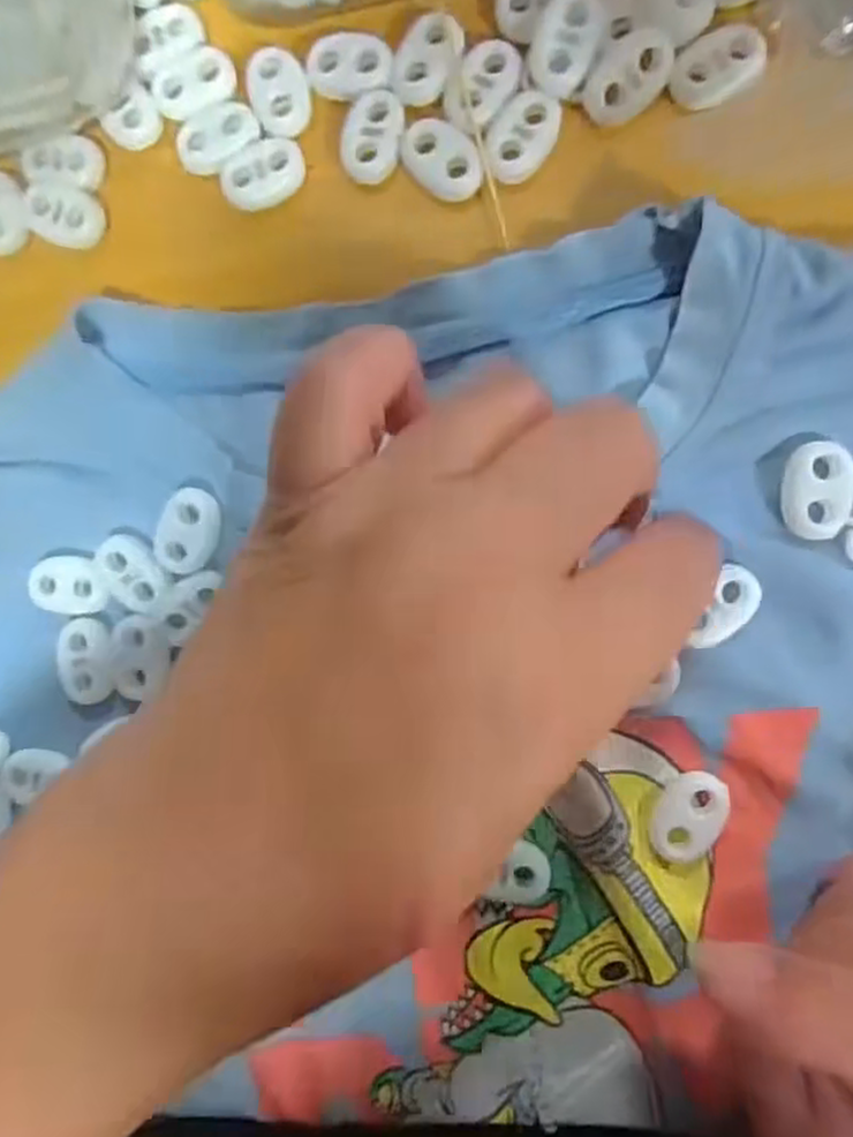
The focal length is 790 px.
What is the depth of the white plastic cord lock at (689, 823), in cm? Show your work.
Endpoints: (689, 771), (689, 864)
Actual size ≈ 2.2 cm
Size in pixels = 864 − 771 = 93 px
Distance = focal length × actual size / size in pixels = 790 × 2.2 / 93 = 18.7 cm
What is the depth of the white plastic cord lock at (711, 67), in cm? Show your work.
Endpoints: (670, 96), (764, 37)
Actual size ≈ 2.6 cm
Size in pixels = √((764 − 670)² + (96 − 37)²) = 111 px
Distance = focal length × actual size / size in pixels = 790 × 2.6 / 111 = 18.5 cm
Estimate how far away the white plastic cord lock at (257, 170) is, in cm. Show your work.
Endpoints: (219, 174), (306, 174)
Actual size ≈ 2.2 cm
Size in pixels = 306 − 219 = 87 px
Distance = focal length × actual size / size in pixels = 790 × 2.2 / 87 = 20.0 cm
